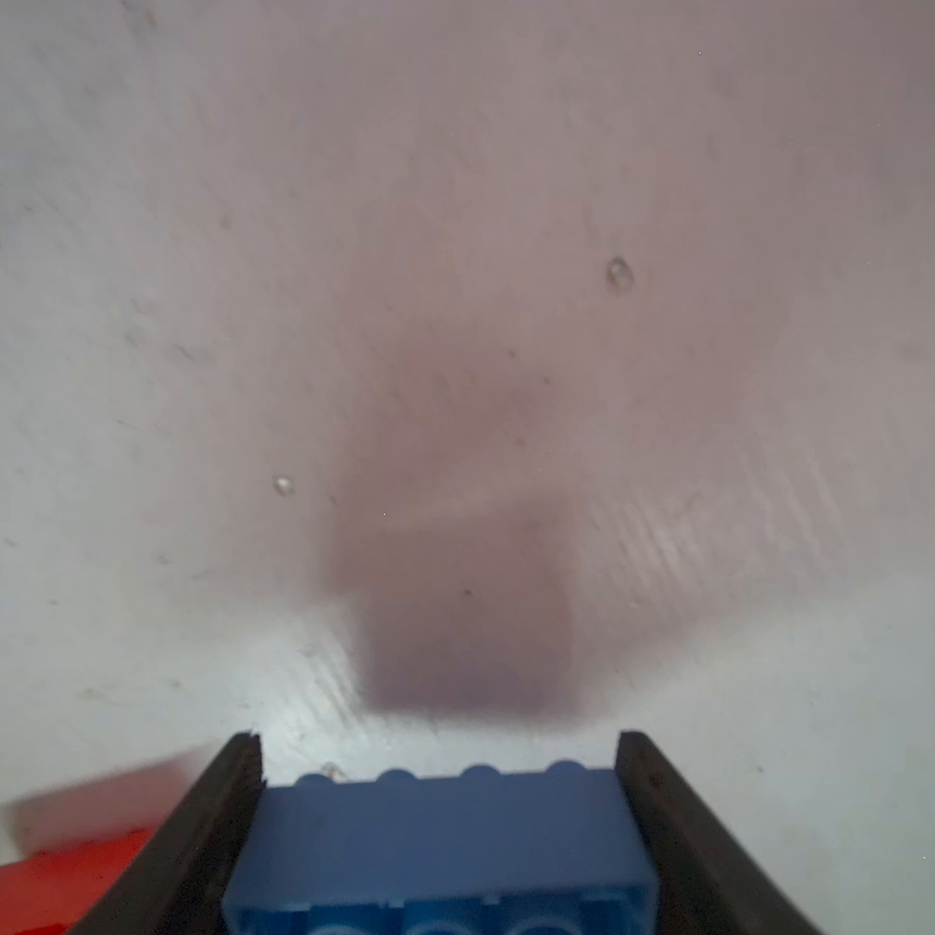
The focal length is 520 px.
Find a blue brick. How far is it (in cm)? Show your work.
Location: (356, 859)
Edges: (243, 848), (644, 848)
Apparent size = 644 - 243 = 401 px
True size ≈ 5.9 cm
Depth = focal length · true size / apparent size = 520 · 5.9 / 401 = 7.7 cm
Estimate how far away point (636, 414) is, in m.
0.102
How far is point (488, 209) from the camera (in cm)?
9.5
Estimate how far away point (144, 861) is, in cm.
6.5
